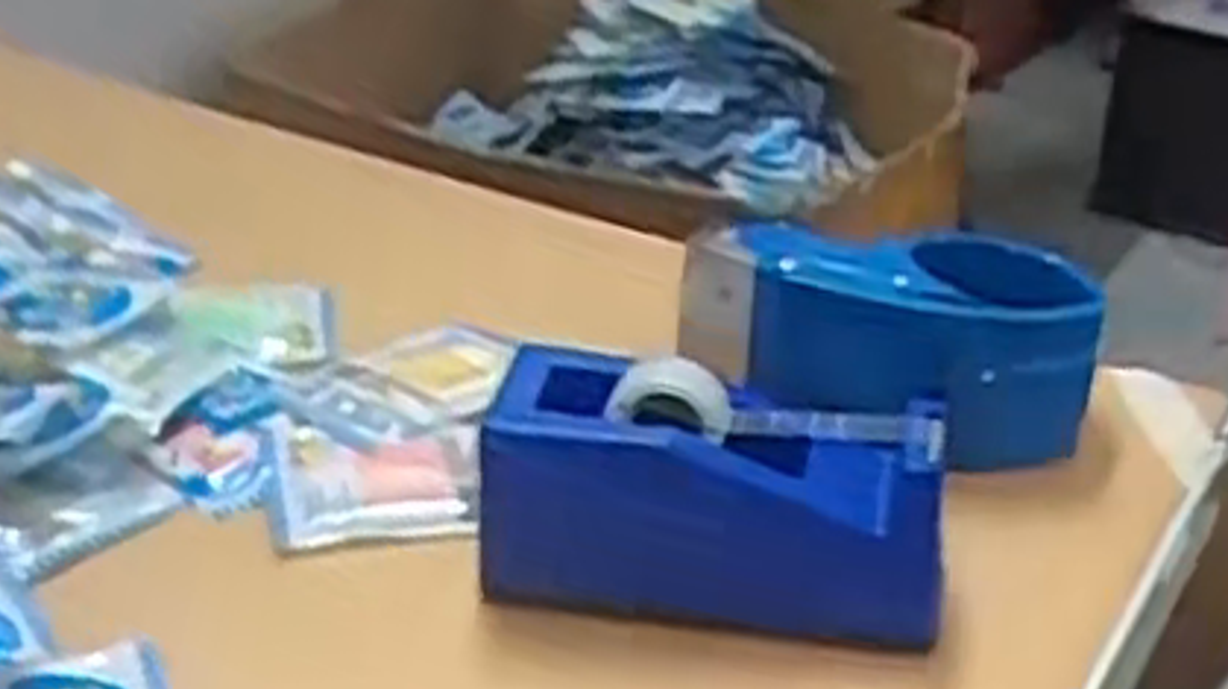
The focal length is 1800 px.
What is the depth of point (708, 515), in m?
0.561
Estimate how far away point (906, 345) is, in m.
0.657
